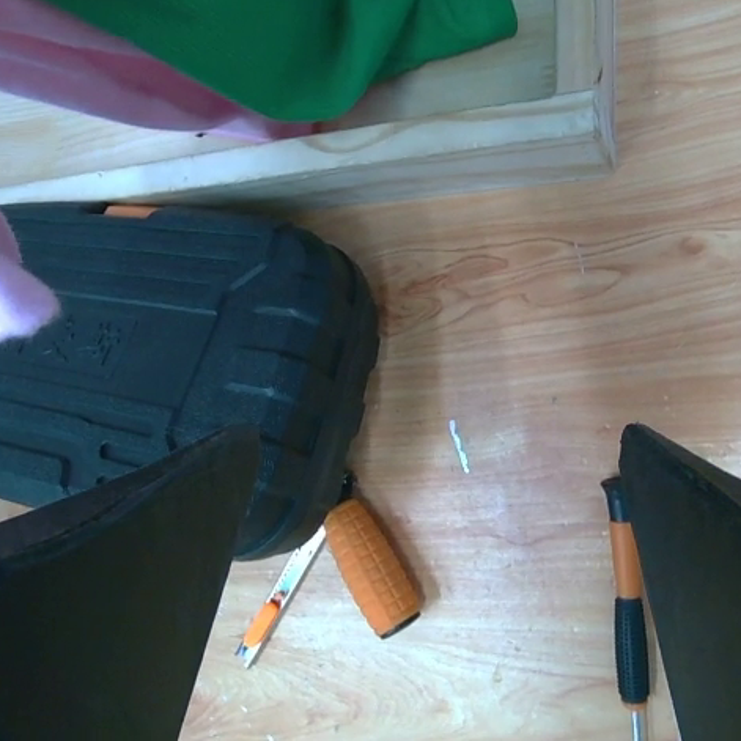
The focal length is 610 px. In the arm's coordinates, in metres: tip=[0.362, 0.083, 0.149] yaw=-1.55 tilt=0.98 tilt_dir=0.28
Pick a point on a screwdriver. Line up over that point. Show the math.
Screwdriver: at (630, 615)
Where the gripper would land: (555, 421)
Gap right in the image ≈ 0.032 m
Gap up in the image ≈ -0.079 m
Image right, in the arm's axes = (cos(yaw), sin(yaw)) = (cos(-1.55), sin(-1.55)) = (0.021, -1.000)
Image up, in the arm's axes = (-sin(yaw), cos(yaw)) = (1.000, 0.021)
Move = gap right × image right + gap up × image up = 0.032 × (0.021, -1.000) + (-0.079) × (1.000, 0.021) = (-0.078, -0.034) m
Goal = tip + move = (0.362, 0.083) + (-0.078, -0.034) = (0.284, 0.049) m
Length of the move = √((-0.078)² + (-0.034)²) = 0.085 m
Lined up before moving (within 0.02 m)? 0.085 ≥ 0.02, so no
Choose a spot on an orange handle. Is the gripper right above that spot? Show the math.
Orange handle: at (381, 587)
Where the gripper would land: (555, 421)
Gap right in the image ≈ -0.076 m
Gap up in the image ≈ -0.075 m
Image right, in the arm's axes = (cos(yaw), sin(yaw)) = (cos(-1.55), sin(-1.55)) = (0.021, -1.000)
Image up, in the arm's axes = (-sin(yaw), cos(yaw)) = (1.000, 0.021)
Move = gap right × image right + gap up × image up = -0.076 × (0.021, -1.000) + (-0.075) × (1.000, 0.021) = (-0.077, 0.074) m
Goal = tip + move = (0.362, 0.083) + (-0.077, 0.074) = (0.285, 0.157) m
Length of the move = √((-0.077)² + 0.074²) = 0.107 m
Lined up (within 0.02 m)? 0.107 ≥ 0.02, so no
